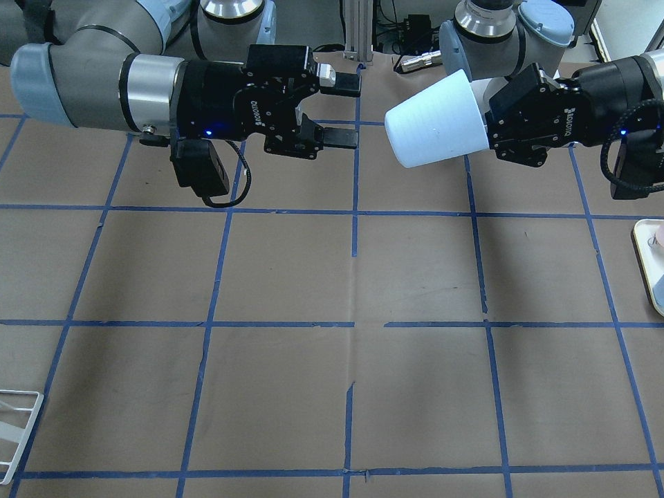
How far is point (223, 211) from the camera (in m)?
0.95
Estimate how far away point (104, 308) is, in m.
0.84
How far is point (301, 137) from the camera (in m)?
0.52
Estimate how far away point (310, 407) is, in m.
0.78
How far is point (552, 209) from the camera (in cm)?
99.5
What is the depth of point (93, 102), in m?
0.45
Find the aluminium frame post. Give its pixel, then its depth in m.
(359, 14), 1.092 m
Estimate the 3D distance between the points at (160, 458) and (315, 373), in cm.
25.9
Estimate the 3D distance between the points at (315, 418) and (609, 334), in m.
0.53
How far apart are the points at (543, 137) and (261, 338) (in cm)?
57.6
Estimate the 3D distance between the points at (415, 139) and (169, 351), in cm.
60.2
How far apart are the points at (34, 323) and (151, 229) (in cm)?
24.5
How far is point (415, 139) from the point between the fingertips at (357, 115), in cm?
8.6
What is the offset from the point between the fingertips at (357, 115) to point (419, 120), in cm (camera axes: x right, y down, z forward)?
6.0, 2.1, -5.8
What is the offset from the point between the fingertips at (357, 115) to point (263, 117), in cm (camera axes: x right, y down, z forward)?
-9.6, 0.5, -0.8
